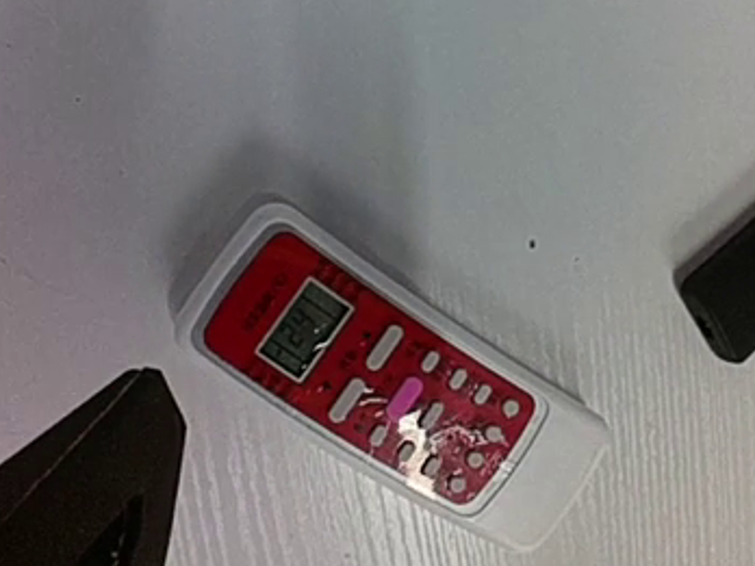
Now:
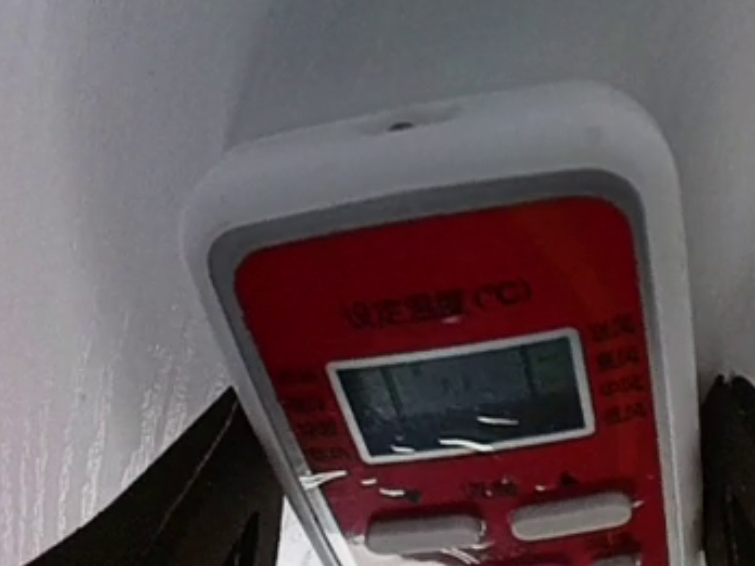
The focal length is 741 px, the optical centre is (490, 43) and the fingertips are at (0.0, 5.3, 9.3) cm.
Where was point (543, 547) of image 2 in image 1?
[391, 370]
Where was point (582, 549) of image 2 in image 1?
[407, 360]
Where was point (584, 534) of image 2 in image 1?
[395, 351]
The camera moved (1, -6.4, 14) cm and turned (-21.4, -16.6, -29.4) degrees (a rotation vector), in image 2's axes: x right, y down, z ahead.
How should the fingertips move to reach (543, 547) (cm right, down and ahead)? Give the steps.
In image 1: (391, 370)
Lens distortion: too large to triangulate
Depth ≈ 7.8 cm
Right of the camera ≈ 0.7 cm
Down from the camera ≈ 6.3 cm
Offset = (right, down, depth) − fingertips = (0.7, 6.3, 7.8) − (0.0, 5.3, 9.3) = (0.7, 1.0, -1.5) cm
Between the fingers? yes
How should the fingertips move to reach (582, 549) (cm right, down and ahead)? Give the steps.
In image 1: (407, 360)
Lens distortion: too large to triangulate
Depth ≈ 7.8 cm
Right of the camera ≈ 1.2 cm
Down from the camera ≈ 6.4 cm
Offset = (right, down, depth) − fingertips = (1.2, 6.4, 7.8) − (0.0, 5.3, 9.3) = (1.2, 1.1, -1.5) cm
Between the fingers? yes
